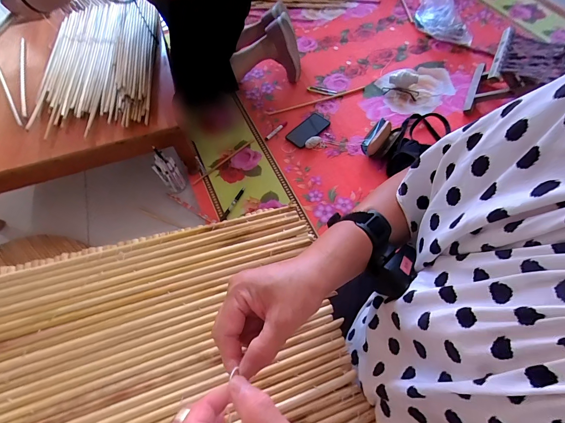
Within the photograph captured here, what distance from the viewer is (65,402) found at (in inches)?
11.44

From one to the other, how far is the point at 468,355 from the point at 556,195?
12.2 centimetres

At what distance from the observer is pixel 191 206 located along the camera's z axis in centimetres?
92.2

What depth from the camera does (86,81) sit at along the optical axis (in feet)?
2.800

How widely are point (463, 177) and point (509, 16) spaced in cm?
163.4

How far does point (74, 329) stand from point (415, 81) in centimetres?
121.5

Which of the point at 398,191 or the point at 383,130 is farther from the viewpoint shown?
the point at 383,130

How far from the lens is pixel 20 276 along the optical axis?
0.334 m

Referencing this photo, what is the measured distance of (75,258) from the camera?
35.4 cm

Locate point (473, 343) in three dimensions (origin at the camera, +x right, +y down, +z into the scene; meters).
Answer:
(0.134, 0.093, 0.211)

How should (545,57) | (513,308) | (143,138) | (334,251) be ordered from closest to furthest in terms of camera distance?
1. (513,308)
2. (334,251)
3. (143,138)
4. (545,57)

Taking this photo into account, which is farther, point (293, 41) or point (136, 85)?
point (293, 41)

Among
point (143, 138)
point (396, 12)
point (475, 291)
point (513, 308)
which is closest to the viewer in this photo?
point (513, 308)

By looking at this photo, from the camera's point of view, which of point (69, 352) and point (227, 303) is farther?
point (69, 352)

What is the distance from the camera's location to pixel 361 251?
1.015 feet

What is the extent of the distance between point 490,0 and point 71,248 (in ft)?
6.350

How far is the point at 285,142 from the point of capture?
1.010 metres

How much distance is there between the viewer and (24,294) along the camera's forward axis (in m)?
0.327

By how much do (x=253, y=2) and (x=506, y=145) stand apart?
4.210 ft

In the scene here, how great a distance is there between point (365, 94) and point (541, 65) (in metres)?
0.563

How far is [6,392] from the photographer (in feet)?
0.946

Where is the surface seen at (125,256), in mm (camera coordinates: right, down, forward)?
(-188, 54, 360)

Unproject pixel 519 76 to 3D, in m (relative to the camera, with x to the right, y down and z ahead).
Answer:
(0.778, -0.444, 0.987)
